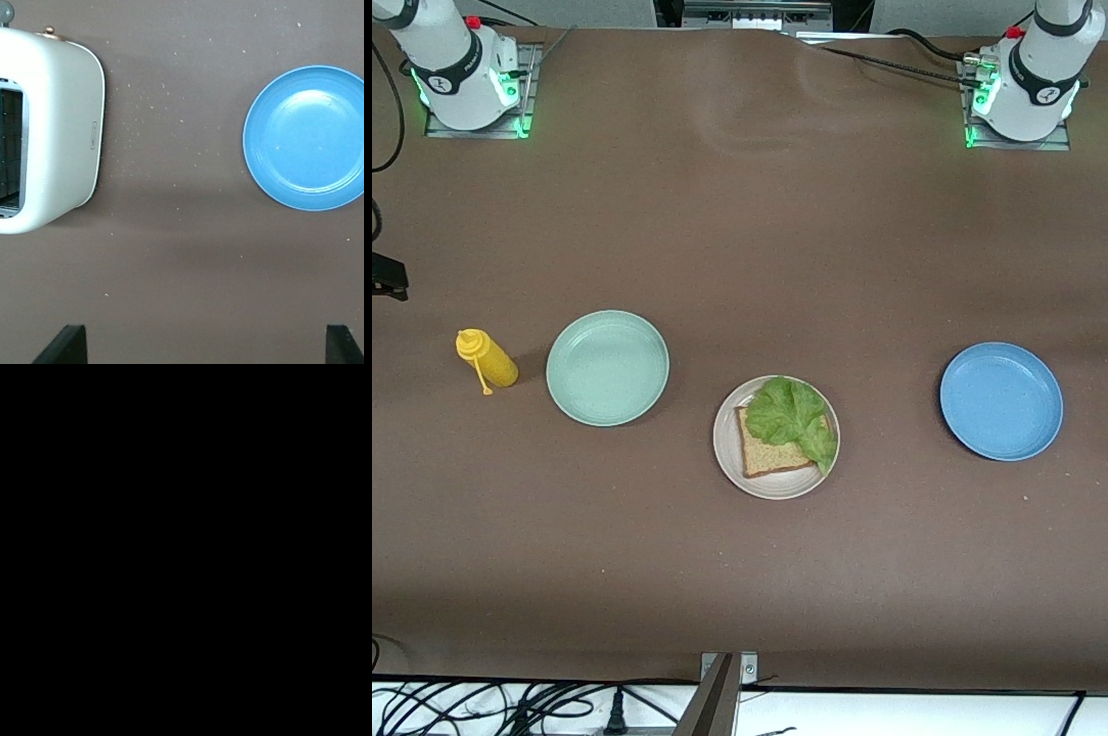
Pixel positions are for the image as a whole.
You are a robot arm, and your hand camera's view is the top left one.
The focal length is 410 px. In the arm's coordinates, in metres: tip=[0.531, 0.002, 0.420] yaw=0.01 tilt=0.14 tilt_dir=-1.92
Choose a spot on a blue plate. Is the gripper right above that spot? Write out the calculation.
Blue plate: at (316, 137)
Where the gripper would land: (241, 157)
Error right in the image ≈ 0.105 m
Error up in the image ≈ 0.028 m
Image right, in the arm's axes = (cos(yaw), sin(yaw)) = (cos(0.01), sin(0.01)) = (1.000, 0.010)
Image up, in the arm's axes = (-sin(yaw), cos(yaw)) = (-0.010, 1.000)
Move = error right × image right + error up × image up = 0.105 × (1.000, 0.010) + 0.028 × (-0.010, 1.000) = (0.105, 0.029) m
Target = tip + move = (0.531, 0.002) + (0.105, 0.029) = (0.636, 0.031) m
Length of the move = √(0.105² + 0.029²) = 0.109 m
Lined up (within 0.02 m)? 0.109 ≥ 0.02, so no
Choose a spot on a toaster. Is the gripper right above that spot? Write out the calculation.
Toaster: at (52, 128)
Where the gripper would land: (241, 157)
Error right in the image ≈ -0.195 m
Error up in the image ≈ 0.059 m
Image right, in the arm's axes = (cos(yaw), sin(yaw)) = (cos(0.01), sin(0.01)) = (1.000, 0.010)
Image up, in the arm's axes = (-sin(yaw), cos(yaw)) = (-0.010, 1.000)
Move = error right × image right + error up × image up = -0.195 × (1.000, 0.010) + 0.059 × (-0.010, 1.000) = (-0.196, 0.057) m
Target = tip + move = (0.531, 0.002) + (-0.196, 0.057) = (0.335, 0.059) m
Length of the move = √((-0.196)² + 0.057²) = 0.204 m
Lined up (within 0.02 m)? 0.204 ≥ 0.02, so no
